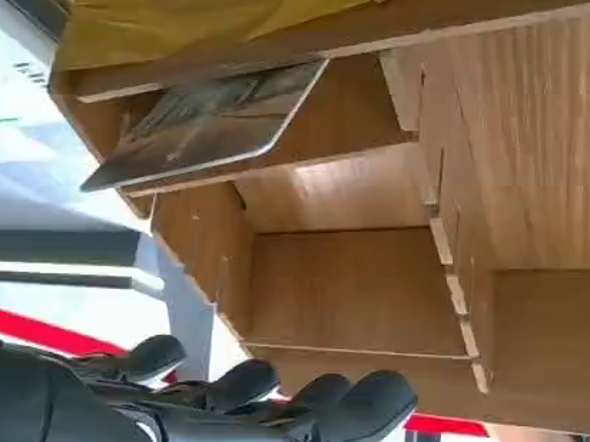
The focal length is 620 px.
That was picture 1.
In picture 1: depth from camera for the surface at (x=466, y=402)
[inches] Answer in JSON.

{"result_in": 9.5}

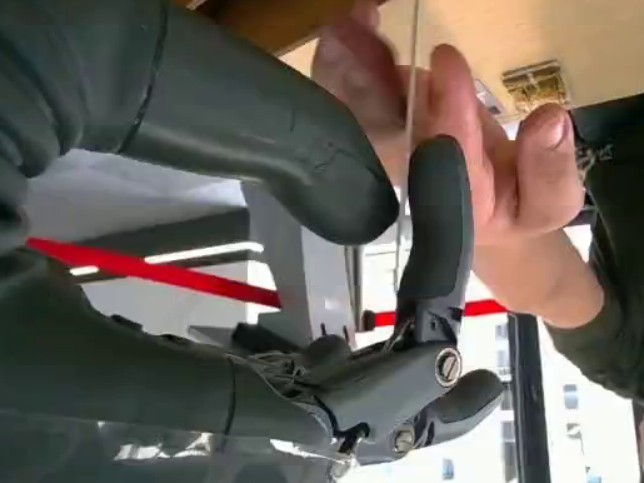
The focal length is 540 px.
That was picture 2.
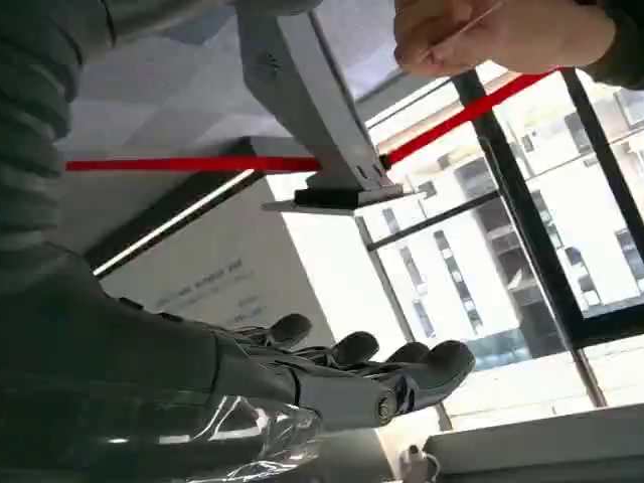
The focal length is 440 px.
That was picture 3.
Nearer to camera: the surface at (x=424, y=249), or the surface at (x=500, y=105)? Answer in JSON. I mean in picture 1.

{"result": "surface at (x=500, y=105)"}

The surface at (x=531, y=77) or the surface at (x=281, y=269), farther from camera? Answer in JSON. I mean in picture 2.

{"result": "surface at (x=281, y=269)"}

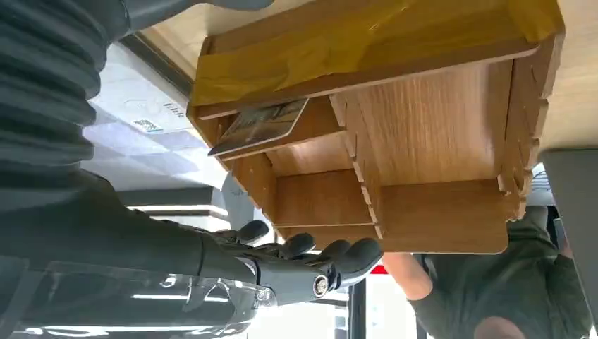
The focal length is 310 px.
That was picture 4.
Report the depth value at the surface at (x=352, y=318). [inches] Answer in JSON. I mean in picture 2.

{"result_in": 57.2}

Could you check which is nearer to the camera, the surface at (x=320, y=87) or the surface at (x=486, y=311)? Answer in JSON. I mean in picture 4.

{"result": "surface at (x=320, y=87)"}

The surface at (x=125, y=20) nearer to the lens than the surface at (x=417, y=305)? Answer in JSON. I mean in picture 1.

{"result": true}

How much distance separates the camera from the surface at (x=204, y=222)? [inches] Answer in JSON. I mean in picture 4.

{"result_in": 123.5}

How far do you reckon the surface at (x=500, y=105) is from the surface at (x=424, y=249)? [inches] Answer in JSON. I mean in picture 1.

{"result_in": 2.7}

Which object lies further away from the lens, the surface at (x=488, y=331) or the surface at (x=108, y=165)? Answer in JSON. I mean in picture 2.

{"result": "surface at (x=488, y=331)"}

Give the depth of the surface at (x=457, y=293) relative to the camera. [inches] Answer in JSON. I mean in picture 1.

{"result_in": 7.7}

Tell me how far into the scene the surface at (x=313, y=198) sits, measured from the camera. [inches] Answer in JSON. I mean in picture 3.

{"result_in": 47.0}

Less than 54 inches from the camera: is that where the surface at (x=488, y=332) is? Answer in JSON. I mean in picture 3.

{"result": false}

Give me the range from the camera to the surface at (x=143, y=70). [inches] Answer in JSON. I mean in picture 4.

{"result_in": 9.0}

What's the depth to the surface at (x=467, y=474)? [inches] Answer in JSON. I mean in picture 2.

{"result_in": 119.3}

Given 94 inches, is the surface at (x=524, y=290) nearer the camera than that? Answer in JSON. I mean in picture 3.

{"result": false}

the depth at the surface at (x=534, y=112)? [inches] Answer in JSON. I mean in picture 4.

{"result_in": 6.3}

